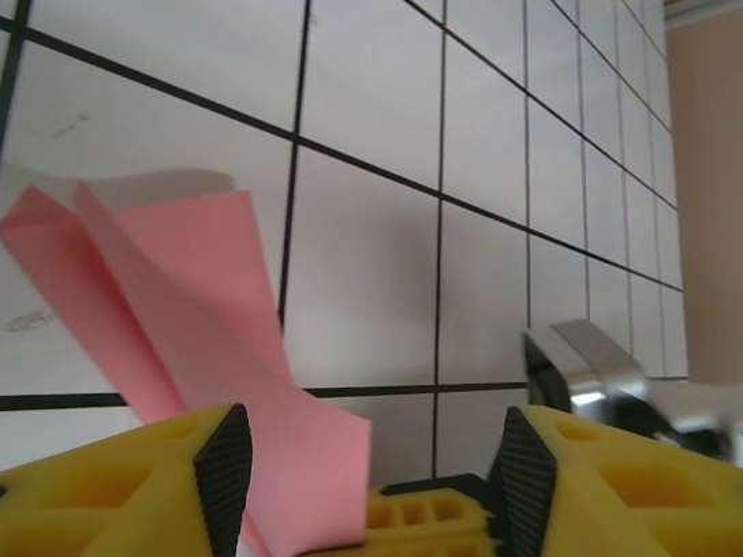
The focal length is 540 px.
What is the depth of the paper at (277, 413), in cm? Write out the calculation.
Actual span: about 12.3 cm
Opposite edges: (119, 211), (364, 525)
Span in the image = sqrt((364 - 119)^2 + (525 - 211)^2) = 398 px
Depth = focal length * actual span / span in the image = 540 * 12.3 / 398 = 16.7 cm
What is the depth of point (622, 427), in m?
0.149
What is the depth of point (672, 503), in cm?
6.8
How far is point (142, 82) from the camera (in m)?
0.173
